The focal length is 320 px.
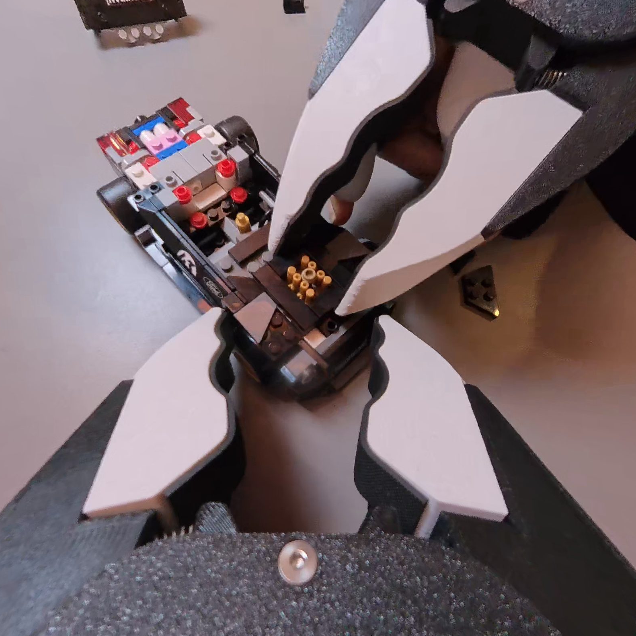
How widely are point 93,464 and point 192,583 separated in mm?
35

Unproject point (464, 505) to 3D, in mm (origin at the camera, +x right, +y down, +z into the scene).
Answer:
(27, 36, 60)

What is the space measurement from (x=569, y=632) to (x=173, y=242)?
0.504 ft

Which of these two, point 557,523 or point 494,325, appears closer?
point 557,523

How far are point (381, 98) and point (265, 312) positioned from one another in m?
0.084

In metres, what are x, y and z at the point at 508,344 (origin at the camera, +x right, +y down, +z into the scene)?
(0.097, 0.015, 0.170)

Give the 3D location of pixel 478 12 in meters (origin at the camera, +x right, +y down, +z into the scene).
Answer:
(0.049, -0.094, 0.110)

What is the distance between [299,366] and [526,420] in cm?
11.3

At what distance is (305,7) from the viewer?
0.269 m

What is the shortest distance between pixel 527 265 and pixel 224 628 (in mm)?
213

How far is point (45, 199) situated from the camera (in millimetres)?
171

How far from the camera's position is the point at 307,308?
13.2cm

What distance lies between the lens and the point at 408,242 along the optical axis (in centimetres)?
11.4

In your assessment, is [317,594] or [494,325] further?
[494,325]

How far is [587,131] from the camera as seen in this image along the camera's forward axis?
10.1cm

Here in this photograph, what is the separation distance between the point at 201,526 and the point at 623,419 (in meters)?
0.199

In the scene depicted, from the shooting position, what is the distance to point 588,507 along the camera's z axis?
0.462 feet

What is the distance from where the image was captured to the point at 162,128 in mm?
160

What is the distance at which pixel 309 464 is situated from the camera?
134mm

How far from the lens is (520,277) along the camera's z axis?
0.188 metres
